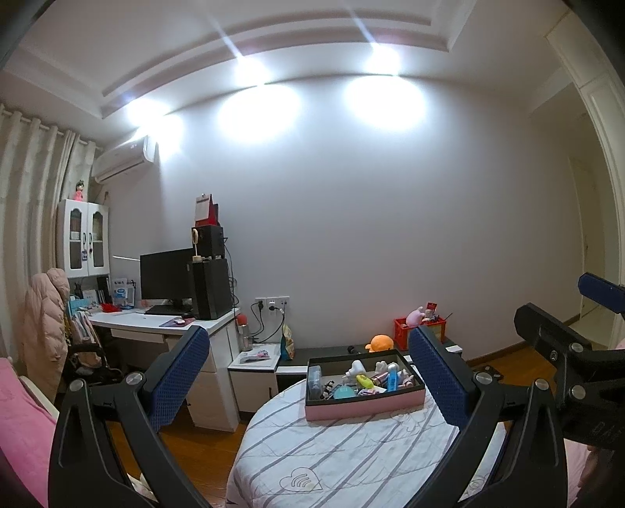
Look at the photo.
the surface at 211,140 camera range: 1.71 metres
white desk (x, y): 156,324
